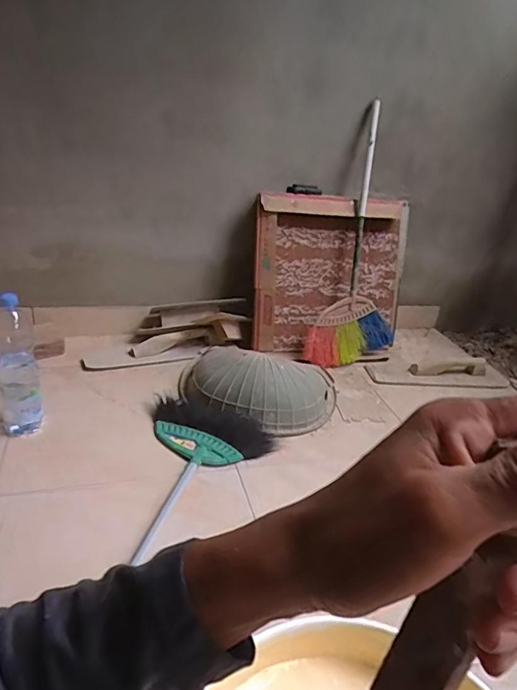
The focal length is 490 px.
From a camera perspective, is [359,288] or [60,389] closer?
[60,389]

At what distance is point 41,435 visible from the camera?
3.711ft

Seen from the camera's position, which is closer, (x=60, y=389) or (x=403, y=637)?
(x=403, y=637)

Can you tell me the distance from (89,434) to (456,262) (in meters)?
1.682

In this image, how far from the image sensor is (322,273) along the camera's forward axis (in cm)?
162.0

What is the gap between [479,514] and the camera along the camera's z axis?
15.5 cm

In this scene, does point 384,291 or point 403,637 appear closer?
point 403,637

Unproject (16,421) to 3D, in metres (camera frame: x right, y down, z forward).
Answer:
(-0.554, 0.173, 1.118)

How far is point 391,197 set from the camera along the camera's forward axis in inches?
66.47

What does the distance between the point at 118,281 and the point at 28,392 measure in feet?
1.800

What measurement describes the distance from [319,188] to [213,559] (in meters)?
1.593

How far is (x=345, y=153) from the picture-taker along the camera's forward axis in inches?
65.34

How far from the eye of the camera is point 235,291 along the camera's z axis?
172.4 centimetres

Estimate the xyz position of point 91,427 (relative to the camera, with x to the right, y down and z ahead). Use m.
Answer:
(-0.397, 0.196, 1.167)

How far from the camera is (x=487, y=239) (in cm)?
205.3

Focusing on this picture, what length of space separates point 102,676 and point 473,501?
0.582 ft

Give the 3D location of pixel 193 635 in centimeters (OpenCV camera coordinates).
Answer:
(-2.7, 12.2, 20.6)

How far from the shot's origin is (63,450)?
3.600 feet

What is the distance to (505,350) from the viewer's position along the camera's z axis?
1858 mm

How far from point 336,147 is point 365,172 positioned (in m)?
0.135

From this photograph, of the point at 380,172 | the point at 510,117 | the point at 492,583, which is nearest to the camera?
the point at 492,583

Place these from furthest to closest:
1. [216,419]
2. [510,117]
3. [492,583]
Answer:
[510,117]
[216,419]
[492,583]

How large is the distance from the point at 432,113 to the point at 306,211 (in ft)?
2.390
